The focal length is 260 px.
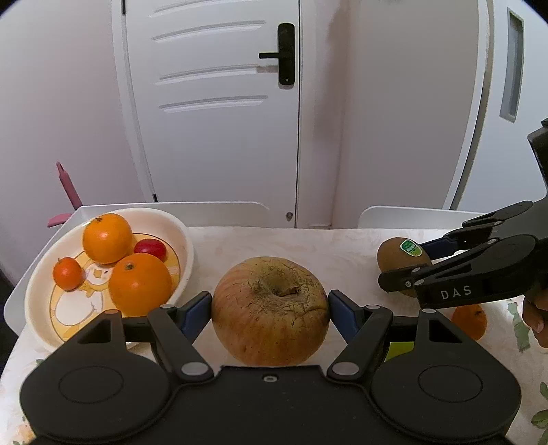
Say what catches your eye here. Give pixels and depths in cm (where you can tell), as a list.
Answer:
- small orange (471, 322): 15.9 cm
- red fruit (151, 249)
- large russet apple (271, 310): 12.0 cm
- white bowl (178, 226): 26.0 cm
- small mandarin (67, 273): 20.9 cm

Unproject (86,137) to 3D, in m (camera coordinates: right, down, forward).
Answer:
(-0.736, -0.403, 0.764)

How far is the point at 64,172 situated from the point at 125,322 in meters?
0.46

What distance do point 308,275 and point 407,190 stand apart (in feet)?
1.48

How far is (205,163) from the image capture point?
3.855 feet

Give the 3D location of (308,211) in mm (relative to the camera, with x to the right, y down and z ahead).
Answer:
(196, -140, 1336)

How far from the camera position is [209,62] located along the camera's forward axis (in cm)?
86.4

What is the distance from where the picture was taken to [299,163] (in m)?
1.15

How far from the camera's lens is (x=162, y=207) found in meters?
0.29

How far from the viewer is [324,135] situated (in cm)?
106.0

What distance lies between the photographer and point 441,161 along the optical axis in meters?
0.34

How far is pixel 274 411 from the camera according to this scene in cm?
4.7

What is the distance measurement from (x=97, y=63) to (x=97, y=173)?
1.622 feet

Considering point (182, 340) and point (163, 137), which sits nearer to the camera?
point (182, 340)

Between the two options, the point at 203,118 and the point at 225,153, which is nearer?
the point at 203,118

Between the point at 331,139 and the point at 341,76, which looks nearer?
the point at 341,76

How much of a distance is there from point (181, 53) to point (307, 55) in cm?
53.1

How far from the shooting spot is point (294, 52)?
81.9 cm
